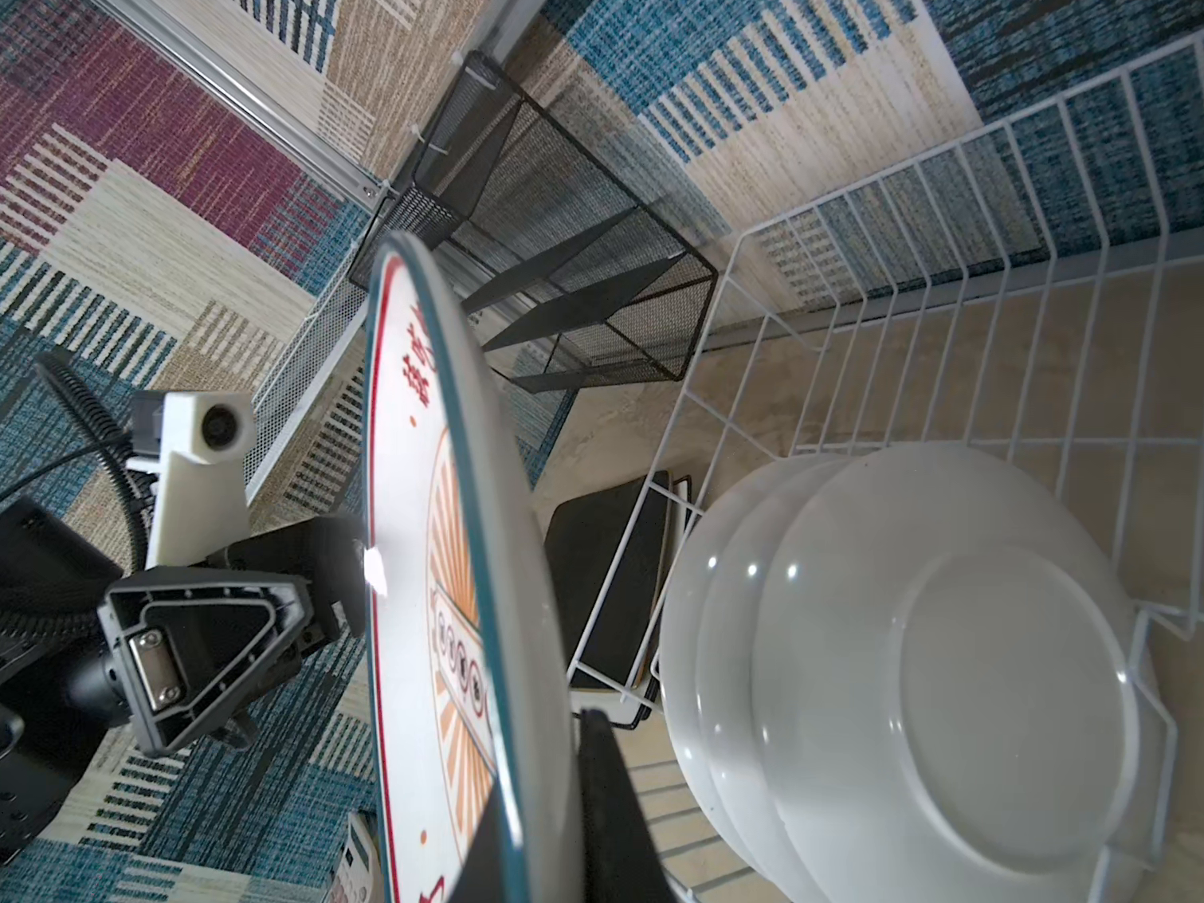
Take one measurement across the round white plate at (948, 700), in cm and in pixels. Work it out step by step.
Real span ≈ 15.5 cm
Opposite edges: (753, 685), (1130, 685)
Span in pixels = 1130 - 753 = 377 px
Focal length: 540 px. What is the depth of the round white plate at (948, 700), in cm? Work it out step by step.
Depth = focal length · real span / span in pixels = 540 · 15.5 / 377 = 22.2 cm
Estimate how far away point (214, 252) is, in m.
0.696
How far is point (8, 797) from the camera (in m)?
0.260
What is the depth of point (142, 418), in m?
0.257
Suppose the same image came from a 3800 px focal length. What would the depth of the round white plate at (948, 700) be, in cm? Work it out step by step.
Depth = focal length · real span / span in pixels = 3800 · 15.5 / 377 = 156.2 cm
